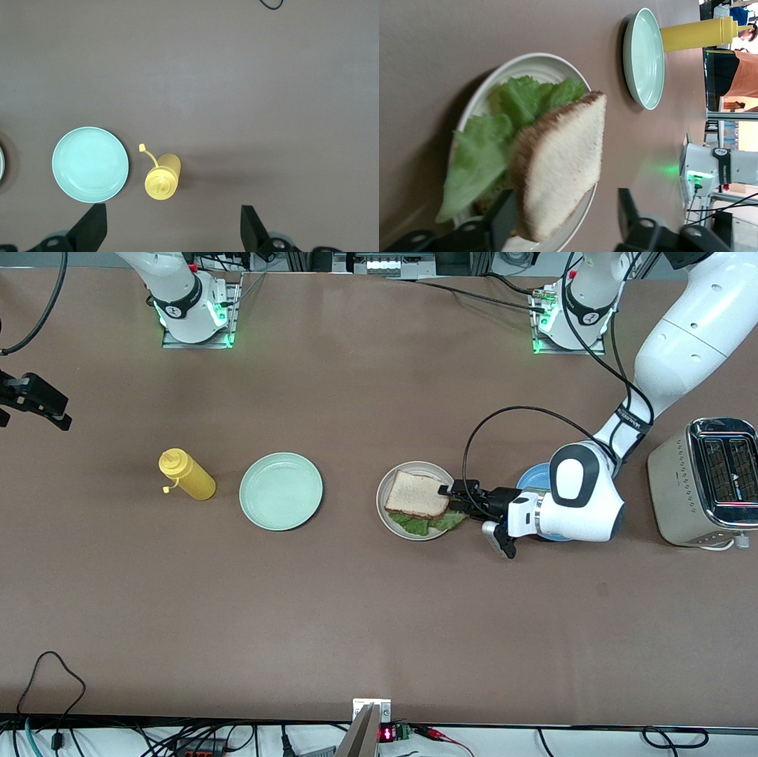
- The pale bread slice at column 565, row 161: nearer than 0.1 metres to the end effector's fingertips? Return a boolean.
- true
